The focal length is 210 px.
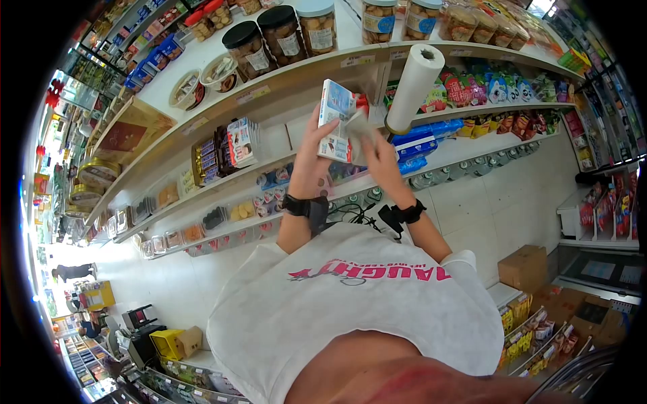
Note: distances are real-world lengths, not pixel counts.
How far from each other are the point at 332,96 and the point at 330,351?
1.311ft

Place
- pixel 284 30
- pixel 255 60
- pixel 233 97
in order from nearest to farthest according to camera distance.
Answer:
pixel 284 30
pixel 255 60
pixel 233 97

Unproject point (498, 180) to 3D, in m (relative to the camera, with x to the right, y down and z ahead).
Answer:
(1.437, -0.241, 1.434)

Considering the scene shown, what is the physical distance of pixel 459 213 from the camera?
1545 millimetres

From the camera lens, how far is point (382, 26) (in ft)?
1.25

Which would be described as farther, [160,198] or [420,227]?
[160,198]

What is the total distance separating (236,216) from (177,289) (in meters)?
1.83

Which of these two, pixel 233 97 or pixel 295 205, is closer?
pixel 295 205

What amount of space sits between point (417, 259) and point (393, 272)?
69 mm

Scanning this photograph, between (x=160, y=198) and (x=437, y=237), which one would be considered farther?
(x=160, y=198)

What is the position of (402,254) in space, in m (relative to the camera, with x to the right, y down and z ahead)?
(0.123, 0.093, 0.380)

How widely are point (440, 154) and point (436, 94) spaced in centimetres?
52.6

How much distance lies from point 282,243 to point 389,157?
0.930 feet

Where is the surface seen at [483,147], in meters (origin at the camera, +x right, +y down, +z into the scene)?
(1.020, -0.418, 1.148)

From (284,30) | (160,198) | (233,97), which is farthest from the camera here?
(160,198)

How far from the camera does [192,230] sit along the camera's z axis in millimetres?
1133

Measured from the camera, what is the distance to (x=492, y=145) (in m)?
1.15

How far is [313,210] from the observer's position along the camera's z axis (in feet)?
1.27

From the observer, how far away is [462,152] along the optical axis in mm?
1162

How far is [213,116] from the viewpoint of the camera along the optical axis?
50.1 centimetres

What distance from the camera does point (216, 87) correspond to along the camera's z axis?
1.480 ft

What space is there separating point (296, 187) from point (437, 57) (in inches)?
15.09

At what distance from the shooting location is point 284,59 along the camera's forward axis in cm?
45.1
